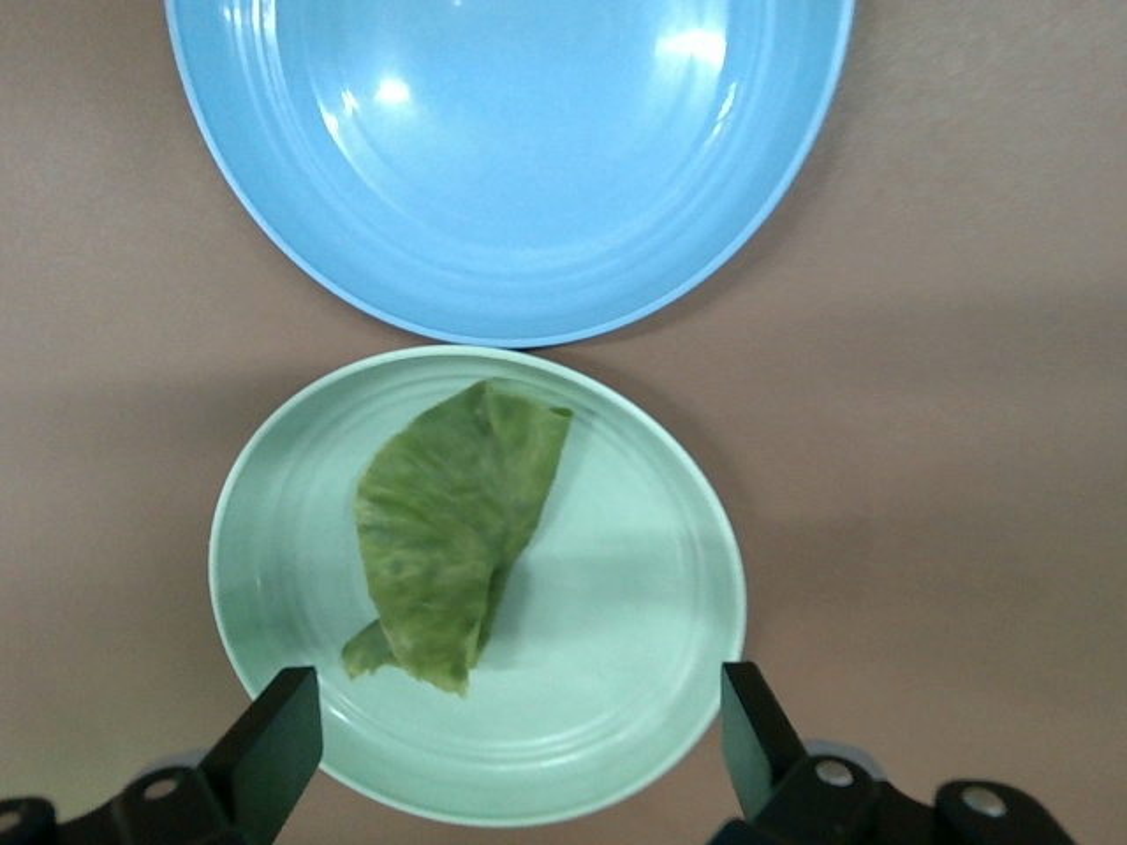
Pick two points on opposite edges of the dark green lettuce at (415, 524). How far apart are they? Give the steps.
Actual size: about 6.2 cm
Edge pixels: (355, 503), (516, 561)
Apparent size = sqrt((516 - 355)^2 + (561 - 503)^2) = 171 px
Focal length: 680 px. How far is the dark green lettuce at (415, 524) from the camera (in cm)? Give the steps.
Depth = focal length * actual size / apparent size = 680 * 6.2 / 171 = 24.7 cm
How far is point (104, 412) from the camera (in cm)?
26.7
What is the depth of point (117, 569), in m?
0.287
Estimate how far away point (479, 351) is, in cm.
21.8
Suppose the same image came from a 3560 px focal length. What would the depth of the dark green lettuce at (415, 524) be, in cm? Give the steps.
Depth = focal length * actual size / apparent size = 3560 * 6.2 / 171 = 129.1 cm
